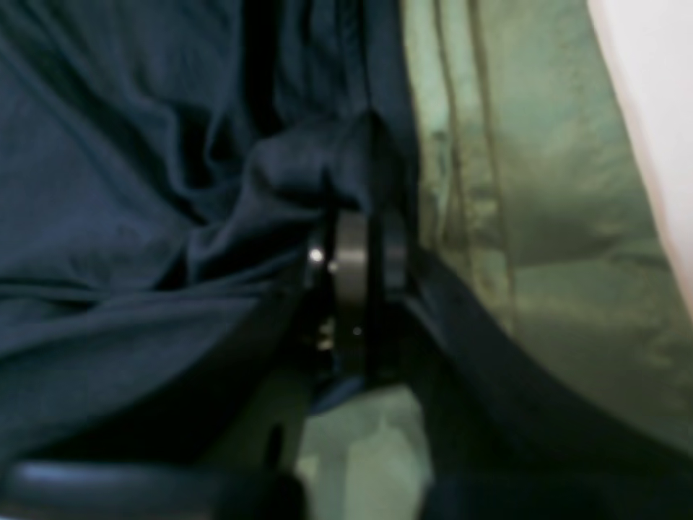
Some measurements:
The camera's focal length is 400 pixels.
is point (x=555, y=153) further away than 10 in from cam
No
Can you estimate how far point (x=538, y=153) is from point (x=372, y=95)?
2.6 in
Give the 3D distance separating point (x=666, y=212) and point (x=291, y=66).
5.9 in
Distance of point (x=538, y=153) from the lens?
5.5 in
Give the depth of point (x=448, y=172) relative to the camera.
5.6 in
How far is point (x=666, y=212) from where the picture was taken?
5.2 in
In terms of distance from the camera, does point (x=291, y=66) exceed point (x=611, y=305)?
Yes
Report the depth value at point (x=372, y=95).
6.0 in
